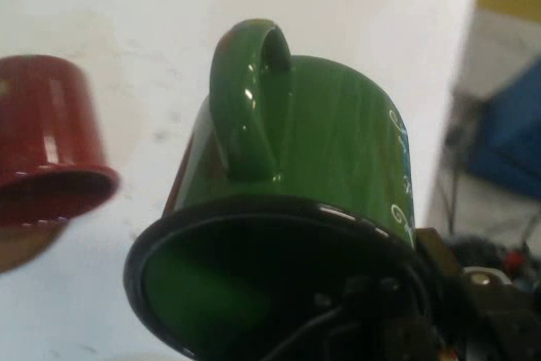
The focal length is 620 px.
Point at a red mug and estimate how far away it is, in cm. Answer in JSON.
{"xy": [40, 144], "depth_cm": 38.5}
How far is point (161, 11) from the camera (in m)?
0.560
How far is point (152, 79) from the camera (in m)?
0.541
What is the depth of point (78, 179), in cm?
45.8
